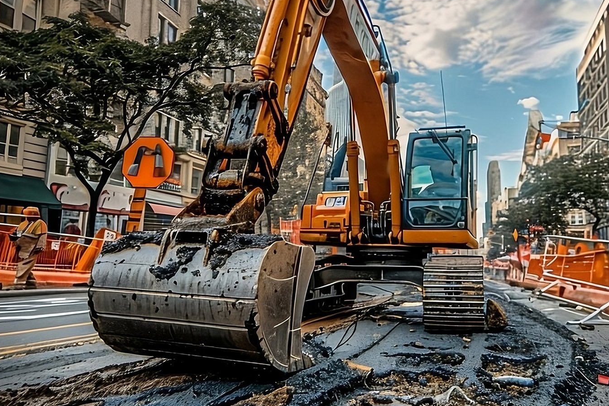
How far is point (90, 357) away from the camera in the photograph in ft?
15.5

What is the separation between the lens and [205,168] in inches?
168

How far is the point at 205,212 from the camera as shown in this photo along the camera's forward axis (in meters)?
3.92

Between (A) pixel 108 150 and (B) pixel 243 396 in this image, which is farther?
(A) pixel 108 150

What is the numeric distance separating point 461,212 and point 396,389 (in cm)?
406

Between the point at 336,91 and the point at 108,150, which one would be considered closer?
the point at 336,91

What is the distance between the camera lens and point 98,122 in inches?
589

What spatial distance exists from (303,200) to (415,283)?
8.83 ft

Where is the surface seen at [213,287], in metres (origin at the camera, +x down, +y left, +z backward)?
(0.55, 0.59, -3.23)

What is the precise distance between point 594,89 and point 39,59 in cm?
7049

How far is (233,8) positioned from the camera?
56.9ft

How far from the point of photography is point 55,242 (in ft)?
45.2

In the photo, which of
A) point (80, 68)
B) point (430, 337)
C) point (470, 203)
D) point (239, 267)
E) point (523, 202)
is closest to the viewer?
point (239, 267)

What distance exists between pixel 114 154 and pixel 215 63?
4677mm

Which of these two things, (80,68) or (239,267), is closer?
(239,267)

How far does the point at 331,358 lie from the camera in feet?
14.7

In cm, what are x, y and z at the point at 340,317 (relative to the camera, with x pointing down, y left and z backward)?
(180, -57, -769)

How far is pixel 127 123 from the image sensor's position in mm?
16508

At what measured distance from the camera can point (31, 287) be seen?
12.0 meters

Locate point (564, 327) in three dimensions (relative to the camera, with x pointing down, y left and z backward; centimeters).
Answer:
(180, -375, -683)

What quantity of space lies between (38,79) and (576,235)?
48.6 metres

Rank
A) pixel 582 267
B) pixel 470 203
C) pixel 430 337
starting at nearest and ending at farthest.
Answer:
1. pixel 430 337
2. pixel 470 203
3. pixel 582 267

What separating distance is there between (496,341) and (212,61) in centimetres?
1421
